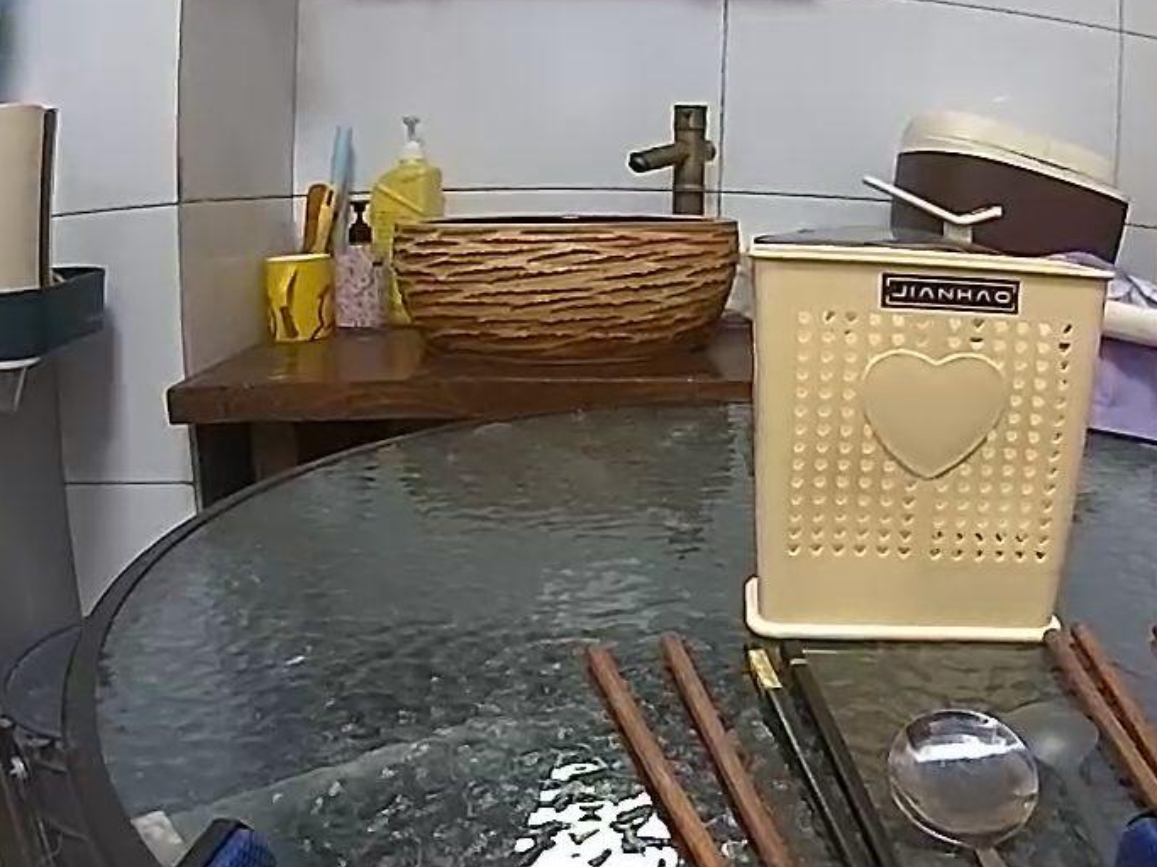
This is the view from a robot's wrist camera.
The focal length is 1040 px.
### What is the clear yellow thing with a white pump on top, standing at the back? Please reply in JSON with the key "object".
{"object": "pump bottle"}

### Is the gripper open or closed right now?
The gripper looks open, with its blue tips far apart at the bottom corners.

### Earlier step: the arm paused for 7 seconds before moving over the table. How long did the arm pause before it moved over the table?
It paused for 7 seconds.

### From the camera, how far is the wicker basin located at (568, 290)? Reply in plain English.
The distance from the camera to the wicker basin located at (568, 290) is 100 cm.

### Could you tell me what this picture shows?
A dark, textured glass table holds chopsticks, a spoon and a cream container, with a brown basin and tap on a wooden counter against a tiled wall behind it.

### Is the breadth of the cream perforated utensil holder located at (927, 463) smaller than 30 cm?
yes

